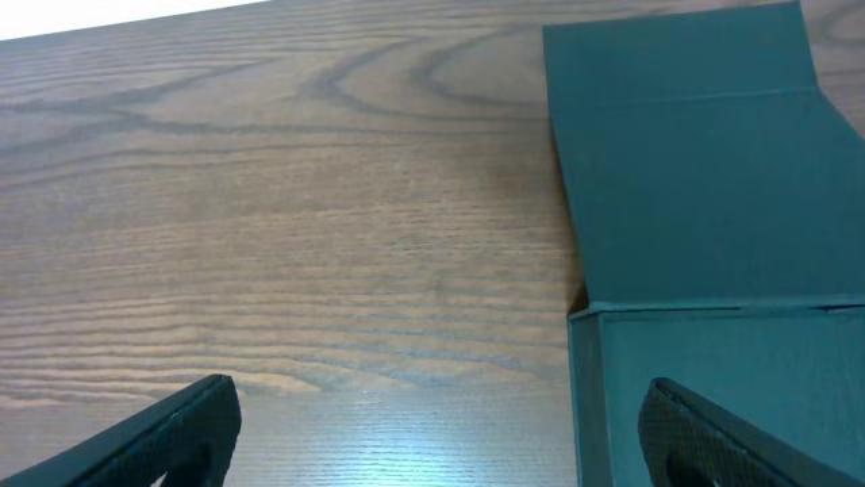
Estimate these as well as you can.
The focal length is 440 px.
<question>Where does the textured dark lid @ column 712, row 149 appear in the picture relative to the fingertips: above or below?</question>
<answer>above</answer>
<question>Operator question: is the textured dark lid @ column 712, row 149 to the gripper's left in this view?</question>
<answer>no</answer>
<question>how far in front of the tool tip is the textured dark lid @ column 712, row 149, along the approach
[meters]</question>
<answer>0.242</answer>
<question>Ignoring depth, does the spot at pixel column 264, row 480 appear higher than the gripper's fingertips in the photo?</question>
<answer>no</answer>
